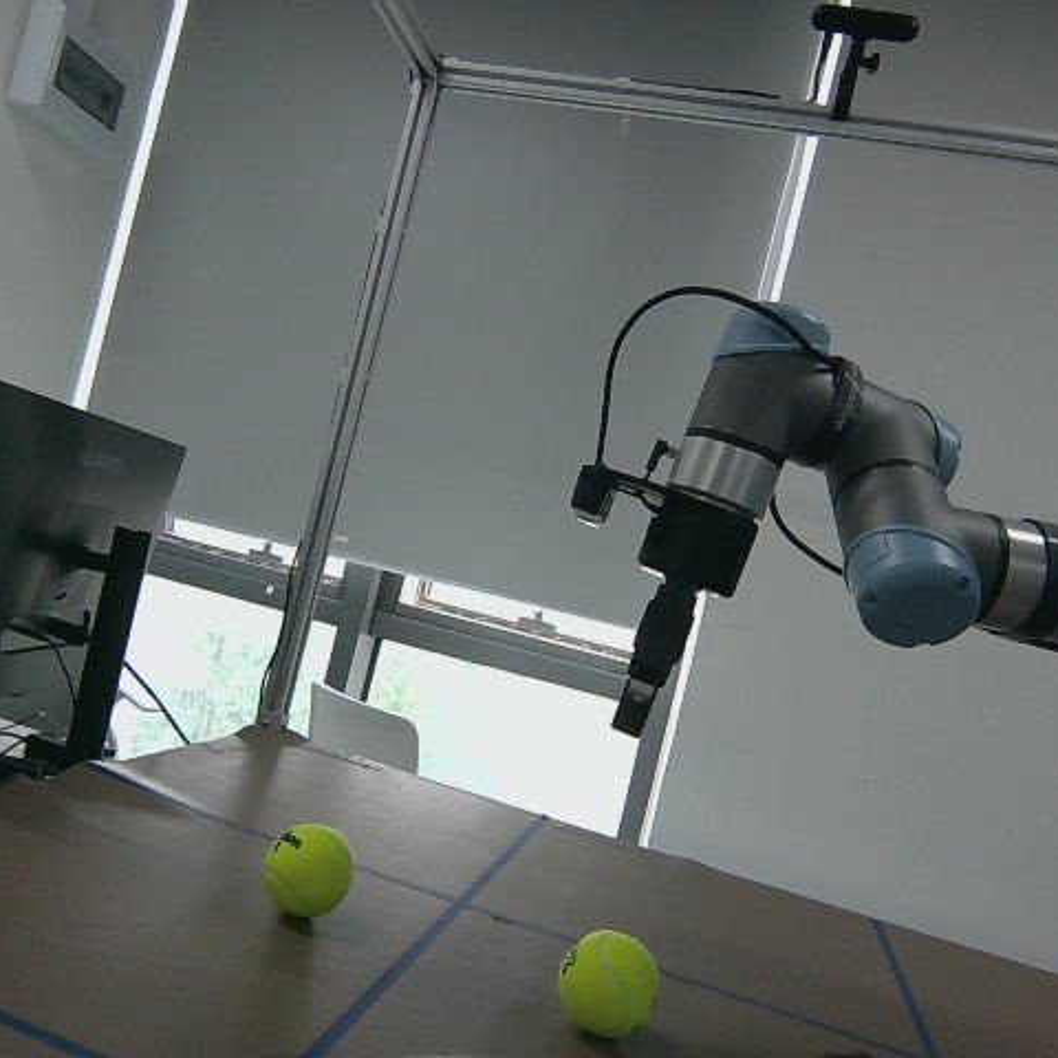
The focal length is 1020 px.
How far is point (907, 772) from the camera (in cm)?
221.5
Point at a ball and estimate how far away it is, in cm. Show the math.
Position in the image: (609, 981)
Edges: (558, 984), (657, 984)
Size in pixels = 657 - 558 = 99 px
True size: about 6.7 cm
Distance = focal length * true size / size in pixels = 1020 * 6.7 / 99 = 69.0 cm
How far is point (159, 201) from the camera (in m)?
2.86
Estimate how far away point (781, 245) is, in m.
2.43
